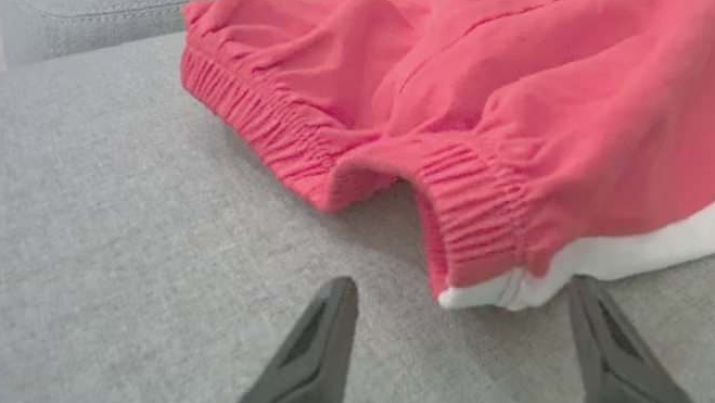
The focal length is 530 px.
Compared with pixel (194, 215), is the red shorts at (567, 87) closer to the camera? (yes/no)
yes

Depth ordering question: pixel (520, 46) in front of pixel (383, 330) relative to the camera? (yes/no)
no

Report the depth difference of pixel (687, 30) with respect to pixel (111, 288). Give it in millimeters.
About 39 mm.

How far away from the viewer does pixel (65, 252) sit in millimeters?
Looks like 166 mm.

